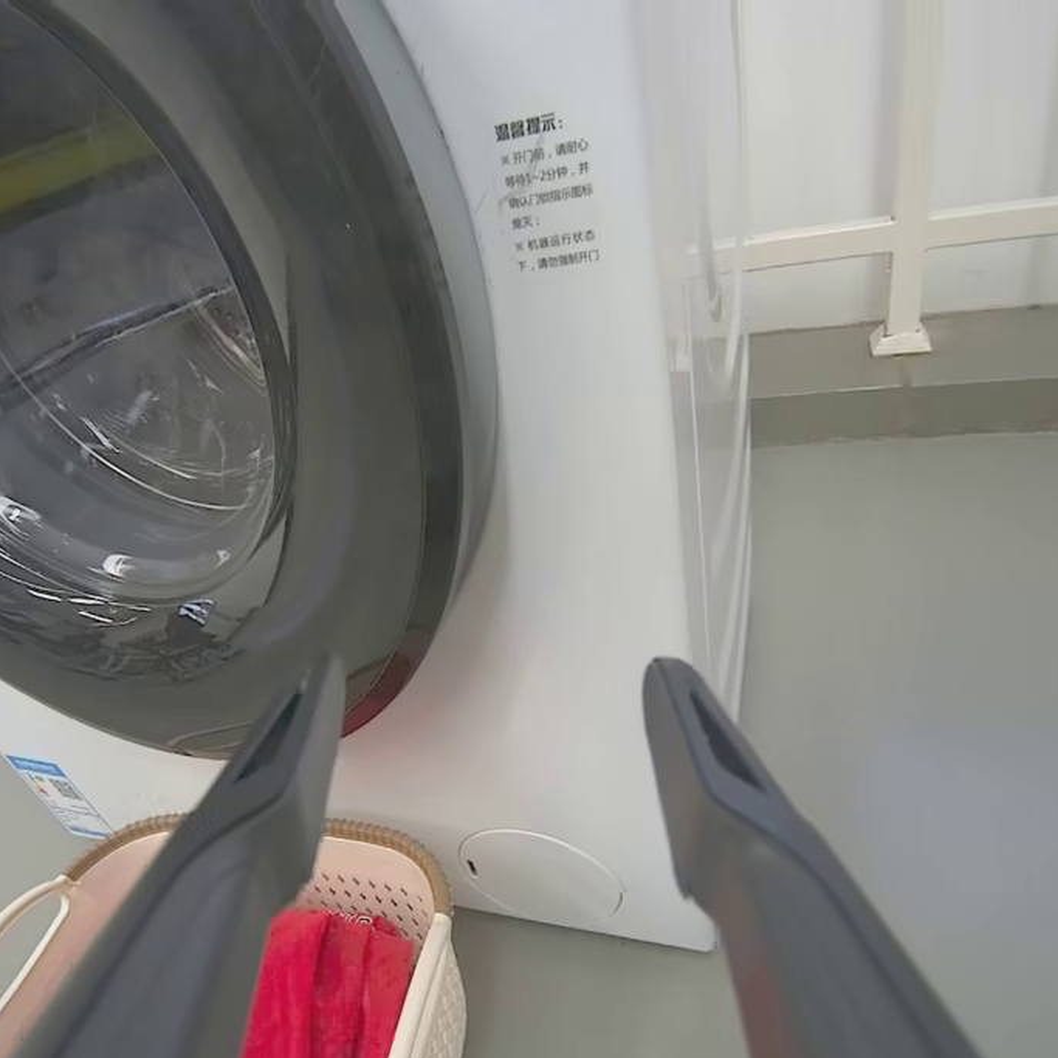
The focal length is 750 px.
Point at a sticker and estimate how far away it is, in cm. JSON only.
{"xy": [549, 211], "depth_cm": 24.4}
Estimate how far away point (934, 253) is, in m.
1.009
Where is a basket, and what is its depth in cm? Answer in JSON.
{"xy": [377, 877], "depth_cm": 46.7}
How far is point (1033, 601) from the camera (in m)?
0.685
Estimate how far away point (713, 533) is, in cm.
35.1
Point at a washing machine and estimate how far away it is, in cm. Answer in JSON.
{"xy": [197, 304], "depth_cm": 34.7}
